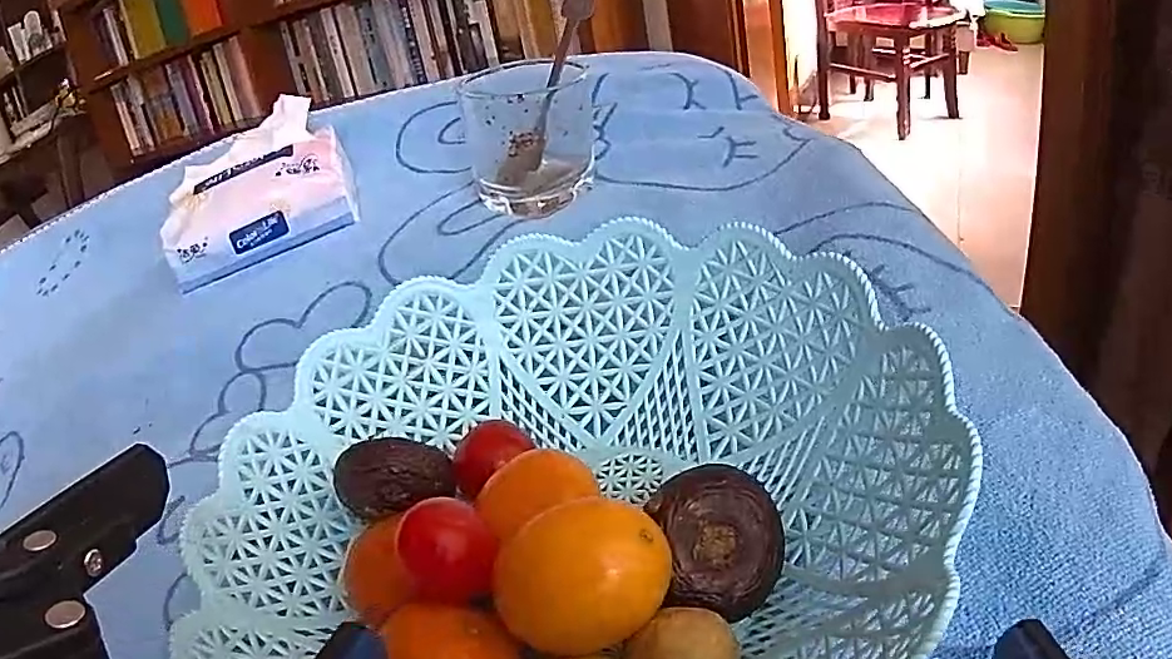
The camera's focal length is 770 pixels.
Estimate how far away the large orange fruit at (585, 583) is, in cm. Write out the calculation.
Physical size ≈ 3.4 cm
Edge pixels: (549, 510), (615, 643)
Size in the image = √((615 - 549)² + (643 - 510)²) = 148 px
Depth = focal length · physical size / size in the image = 770 · 3.4 / 148 = 17.7 cm
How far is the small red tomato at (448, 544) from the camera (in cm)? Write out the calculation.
Physical size ≈ 2.6 cm
Edge pixels: (448, 498), (448, 603)
Size in the image = 603 - 498 = 105 px
Depth = focal length · physical size / size in the image = 770 · 2.6 / 105 = 19.1 cm
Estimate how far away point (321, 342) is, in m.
0.241
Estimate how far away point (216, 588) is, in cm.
18.2
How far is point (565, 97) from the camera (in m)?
0.377
